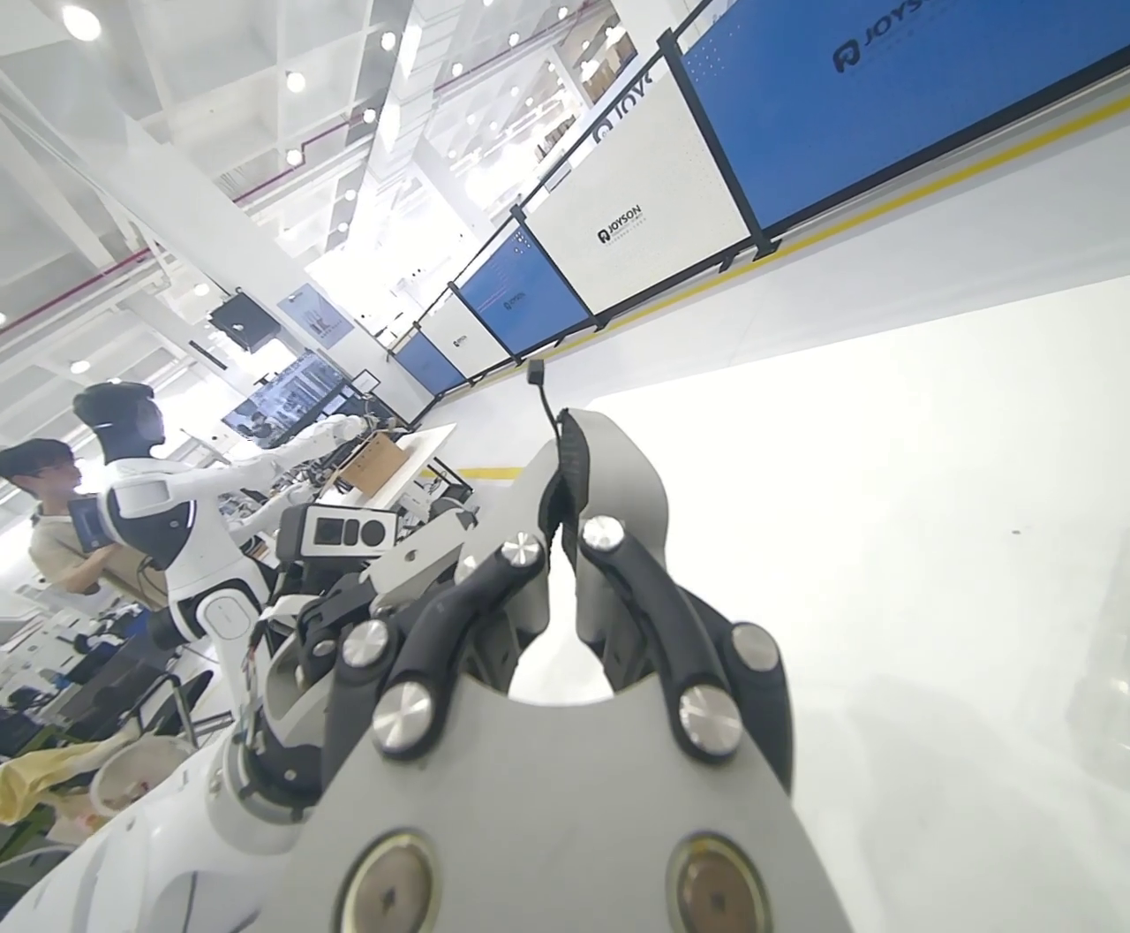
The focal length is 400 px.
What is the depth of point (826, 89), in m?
1.65
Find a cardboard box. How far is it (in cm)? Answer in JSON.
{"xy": [371, 467], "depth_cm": 157.9}
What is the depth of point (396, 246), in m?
5.18
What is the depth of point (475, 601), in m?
0.08
